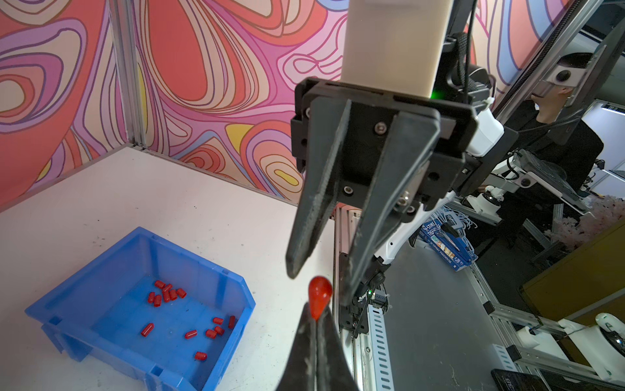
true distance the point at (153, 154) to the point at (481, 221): 151.2 cm.
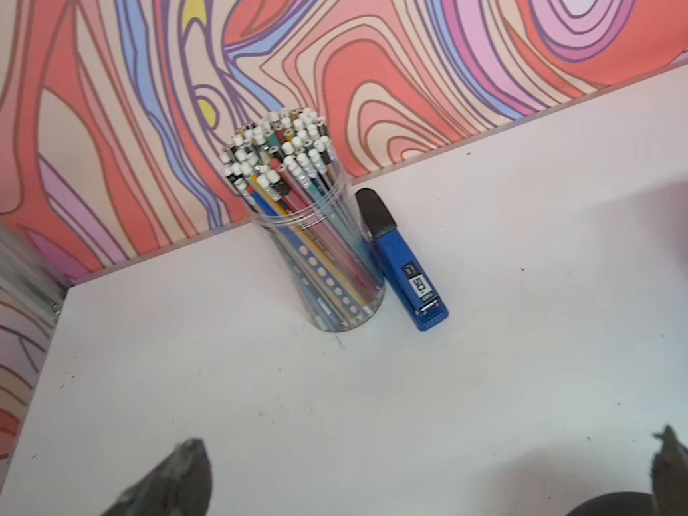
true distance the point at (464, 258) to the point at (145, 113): 38.1 cm.
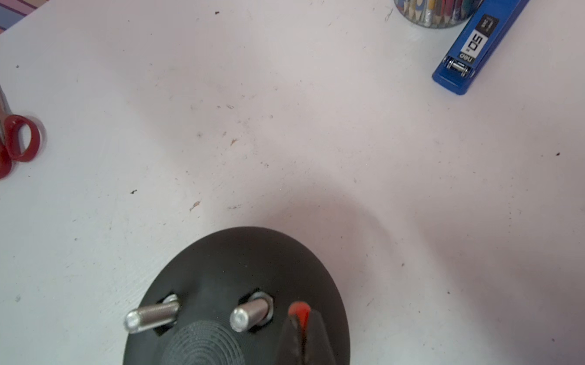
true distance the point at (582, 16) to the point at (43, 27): 58.4 cm.
